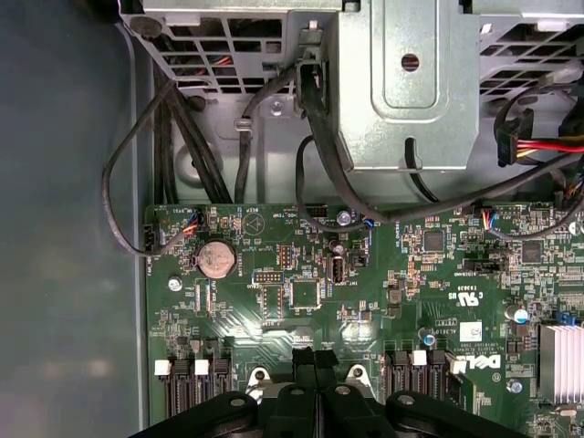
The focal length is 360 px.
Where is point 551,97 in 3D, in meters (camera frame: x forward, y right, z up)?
(0.216, 0.157, 0.077)

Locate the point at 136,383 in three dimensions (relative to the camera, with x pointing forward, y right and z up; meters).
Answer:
(0.192, -0.084, -0.086)

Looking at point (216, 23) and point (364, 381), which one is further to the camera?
point (364, 381)

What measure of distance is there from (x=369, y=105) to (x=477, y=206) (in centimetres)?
10.9

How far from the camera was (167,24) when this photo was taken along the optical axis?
125 millimetres

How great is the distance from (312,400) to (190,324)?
0.382 feet

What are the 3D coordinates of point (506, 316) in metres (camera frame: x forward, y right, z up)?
(0.208, 0.125, -0.054)

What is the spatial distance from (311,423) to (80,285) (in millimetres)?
103

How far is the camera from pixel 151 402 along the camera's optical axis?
20.0 cm

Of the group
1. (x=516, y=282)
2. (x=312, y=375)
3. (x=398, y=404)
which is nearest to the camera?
(x=398, y=404)

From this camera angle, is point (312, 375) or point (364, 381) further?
point (364, 381)

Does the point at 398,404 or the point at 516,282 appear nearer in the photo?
the point at 398,404

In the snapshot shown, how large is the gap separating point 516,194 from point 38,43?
0.246 metres

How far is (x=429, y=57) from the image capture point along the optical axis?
0.394ft

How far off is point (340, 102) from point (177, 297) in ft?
0.460

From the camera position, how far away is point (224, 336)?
0.203m

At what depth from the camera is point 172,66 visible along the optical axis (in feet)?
0.540

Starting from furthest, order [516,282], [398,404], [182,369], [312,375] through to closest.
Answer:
[516,282]
[182,369]
[312,375]
[398,404]

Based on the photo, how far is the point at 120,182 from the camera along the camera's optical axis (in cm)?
17.4

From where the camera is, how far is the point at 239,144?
0.215 m

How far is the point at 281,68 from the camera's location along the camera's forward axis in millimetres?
169

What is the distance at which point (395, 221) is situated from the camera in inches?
7.64

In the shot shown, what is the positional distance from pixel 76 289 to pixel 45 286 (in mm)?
20
